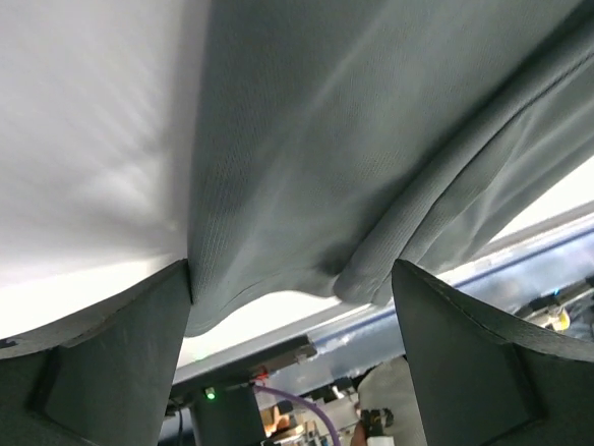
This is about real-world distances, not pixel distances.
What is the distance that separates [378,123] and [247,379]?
0.32m

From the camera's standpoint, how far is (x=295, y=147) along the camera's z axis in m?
0.11

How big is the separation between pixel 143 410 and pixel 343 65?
101 mm

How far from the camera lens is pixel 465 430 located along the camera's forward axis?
88 mm

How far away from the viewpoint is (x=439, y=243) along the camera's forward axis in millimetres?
231

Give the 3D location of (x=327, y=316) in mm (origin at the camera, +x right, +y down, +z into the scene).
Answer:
(25, 78, 334)

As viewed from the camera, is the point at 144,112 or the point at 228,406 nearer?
the point at 144,112

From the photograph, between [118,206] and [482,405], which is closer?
[482,405]

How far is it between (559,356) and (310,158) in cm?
8.3

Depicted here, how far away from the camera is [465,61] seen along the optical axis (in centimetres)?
11.2

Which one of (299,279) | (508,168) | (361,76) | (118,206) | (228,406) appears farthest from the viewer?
(228,406)

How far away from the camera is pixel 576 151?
19.3 cm

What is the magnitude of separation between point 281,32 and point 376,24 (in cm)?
2.2

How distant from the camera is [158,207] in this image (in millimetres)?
130

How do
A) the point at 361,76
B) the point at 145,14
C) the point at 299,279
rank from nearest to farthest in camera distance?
the point at 145,14 → the point at 361,76 → the point at 299,279

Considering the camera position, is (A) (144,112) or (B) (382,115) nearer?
(A) (144,112)

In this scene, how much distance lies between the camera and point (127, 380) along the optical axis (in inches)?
3.72

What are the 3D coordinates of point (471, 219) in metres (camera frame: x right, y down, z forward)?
(0.094, -0.002, 0.215)

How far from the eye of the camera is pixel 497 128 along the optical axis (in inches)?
5.44

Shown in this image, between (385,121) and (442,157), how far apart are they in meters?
0.04

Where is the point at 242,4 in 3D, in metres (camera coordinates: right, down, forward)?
(-0.010, -0.041, 0.074)

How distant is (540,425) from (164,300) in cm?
9.7

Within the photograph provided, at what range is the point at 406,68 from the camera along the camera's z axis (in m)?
0.10
